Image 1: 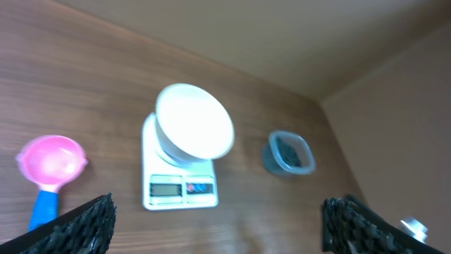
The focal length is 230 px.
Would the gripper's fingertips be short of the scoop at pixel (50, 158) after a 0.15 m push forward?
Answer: yes
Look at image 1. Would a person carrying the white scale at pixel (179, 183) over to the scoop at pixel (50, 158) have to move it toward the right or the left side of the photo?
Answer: left
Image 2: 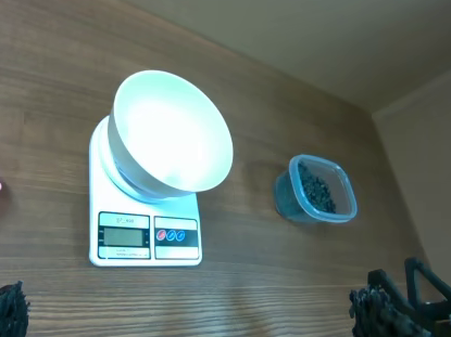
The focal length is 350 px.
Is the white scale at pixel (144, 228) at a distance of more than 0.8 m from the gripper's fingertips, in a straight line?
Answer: no
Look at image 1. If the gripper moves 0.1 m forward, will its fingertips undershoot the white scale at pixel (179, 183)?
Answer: yes
